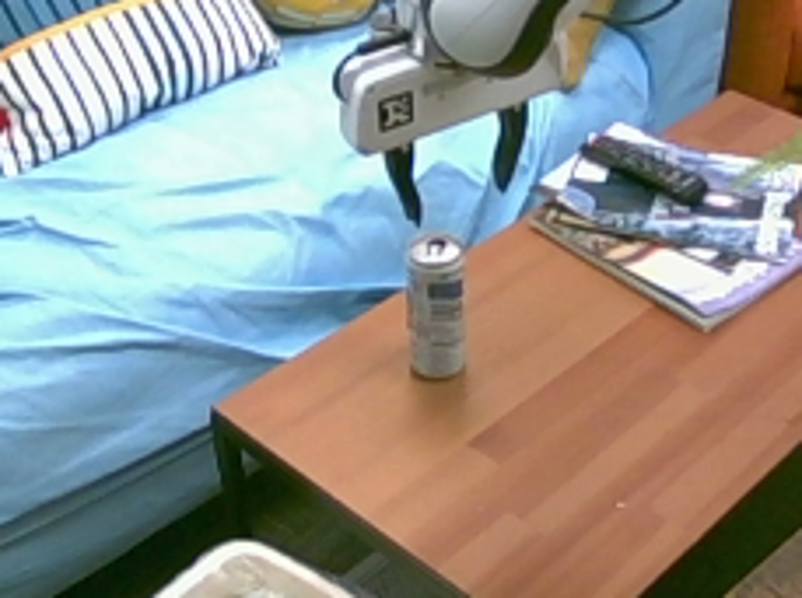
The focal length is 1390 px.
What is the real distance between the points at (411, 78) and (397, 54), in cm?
2.2
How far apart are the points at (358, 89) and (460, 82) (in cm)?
9.2
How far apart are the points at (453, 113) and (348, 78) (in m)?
0.102
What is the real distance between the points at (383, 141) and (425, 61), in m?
0.075
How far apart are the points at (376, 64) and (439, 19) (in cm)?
16.0
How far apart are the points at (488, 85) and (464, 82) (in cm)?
2.5
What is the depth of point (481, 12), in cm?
91.7
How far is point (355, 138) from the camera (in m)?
1.104
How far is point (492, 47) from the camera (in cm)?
93.0
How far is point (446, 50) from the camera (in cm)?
94.8
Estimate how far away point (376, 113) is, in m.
1.098
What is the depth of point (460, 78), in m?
1.126
